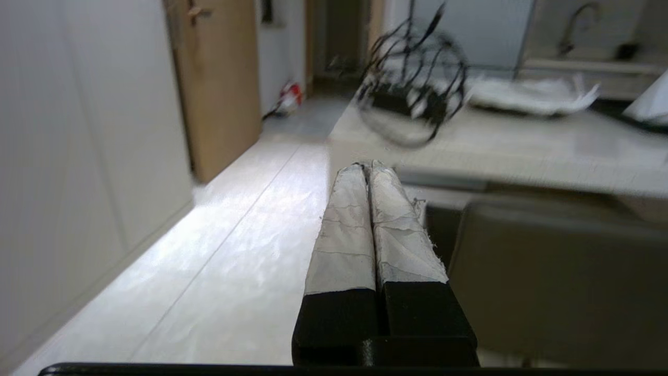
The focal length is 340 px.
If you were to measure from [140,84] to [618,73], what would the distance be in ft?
8.481

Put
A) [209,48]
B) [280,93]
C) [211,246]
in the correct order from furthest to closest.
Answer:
[280,93] → [209,48] → [211,246]

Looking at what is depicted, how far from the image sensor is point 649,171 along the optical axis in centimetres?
41.5

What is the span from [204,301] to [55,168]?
0.701 metres

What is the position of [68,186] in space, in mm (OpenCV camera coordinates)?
(-944, -20, 1192)

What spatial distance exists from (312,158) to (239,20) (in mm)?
1142

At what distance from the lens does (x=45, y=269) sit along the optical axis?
1142 mm

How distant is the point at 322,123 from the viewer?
141.41 inches

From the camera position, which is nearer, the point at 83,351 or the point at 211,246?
the point at 83,351

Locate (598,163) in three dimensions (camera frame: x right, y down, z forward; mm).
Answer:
(329, -35, 420)

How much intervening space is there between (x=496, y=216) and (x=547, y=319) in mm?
189

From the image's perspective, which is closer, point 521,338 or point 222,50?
point 521,338

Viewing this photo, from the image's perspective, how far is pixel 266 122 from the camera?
3.594 metres

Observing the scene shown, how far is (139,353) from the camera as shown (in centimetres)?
112.9

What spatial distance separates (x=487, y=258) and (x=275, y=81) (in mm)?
3840

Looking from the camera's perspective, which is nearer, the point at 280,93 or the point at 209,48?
the point at 209,48

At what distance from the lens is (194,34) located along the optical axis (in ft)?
6.384

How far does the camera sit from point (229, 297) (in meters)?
1.368

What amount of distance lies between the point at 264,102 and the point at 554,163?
11.655 ft

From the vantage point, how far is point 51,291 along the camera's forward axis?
1.171 metres

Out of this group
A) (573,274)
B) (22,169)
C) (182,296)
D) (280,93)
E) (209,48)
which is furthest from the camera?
(280,93)

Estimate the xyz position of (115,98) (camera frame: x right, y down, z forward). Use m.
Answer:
(-0.884, -0.374, 1.359)

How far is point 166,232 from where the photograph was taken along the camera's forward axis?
5.752ft
